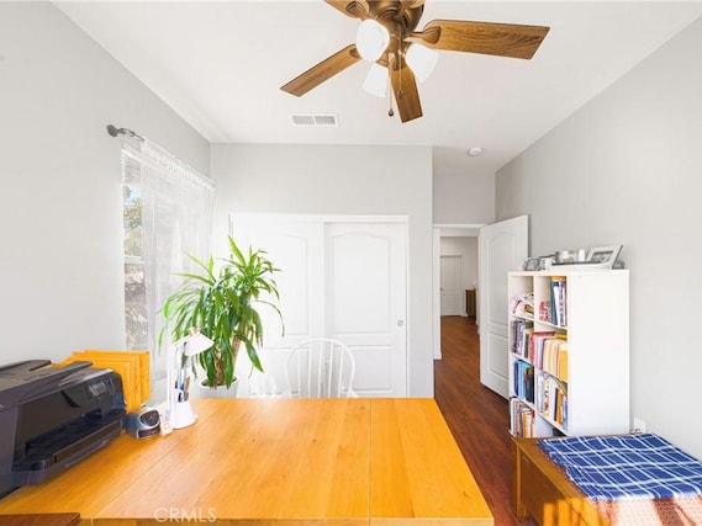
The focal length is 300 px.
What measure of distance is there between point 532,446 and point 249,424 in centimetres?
156

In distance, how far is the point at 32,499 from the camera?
915mm

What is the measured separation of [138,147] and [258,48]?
0.94 meters

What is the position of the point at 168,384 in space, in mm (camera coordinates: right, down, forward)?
(-739, 500, 1260)

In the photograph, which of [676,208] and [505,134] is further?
[505,134]

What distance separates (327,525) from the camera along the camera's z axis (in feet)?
2.61

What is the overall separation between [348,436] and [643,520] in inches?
48.5

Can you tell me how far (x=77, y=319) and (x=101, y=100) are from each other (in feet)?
3.77

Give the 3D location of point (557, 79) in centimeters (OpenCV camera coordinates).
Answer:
(133, -118, 183)

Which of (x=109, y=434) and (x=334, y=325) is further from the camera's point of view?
(x=334, y=325)

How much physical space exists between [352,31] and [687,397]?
253 centimetres

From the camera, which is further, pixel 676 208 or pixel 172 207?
pixel 172 207

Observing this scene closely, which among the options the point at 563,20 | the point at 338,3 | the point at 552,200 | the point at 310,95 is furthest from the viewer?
the point at 552,200

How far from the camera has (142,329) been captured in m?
1.91

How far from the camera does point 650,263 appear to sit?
5.33ft

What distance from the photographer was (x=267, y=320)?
2.98 m

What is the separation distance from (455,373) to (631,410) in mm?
2419

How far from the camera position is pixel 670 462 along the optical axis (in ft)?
4.51

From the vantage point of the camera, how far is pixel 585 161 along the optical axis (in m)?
2.15

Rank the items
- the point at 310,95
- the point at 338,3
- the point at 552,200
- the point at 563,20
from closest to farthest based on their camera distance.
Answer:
the point at 338,3, the point at 563,20, the point at 310,95, the point at 552,200

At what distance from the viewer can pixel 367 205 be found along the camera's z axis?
2.92 m

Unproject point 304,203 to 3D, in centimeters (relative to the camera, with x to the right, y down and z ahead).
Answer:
(-44, -58, 294)

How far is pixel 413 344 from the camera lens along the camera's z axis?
286 centimetres
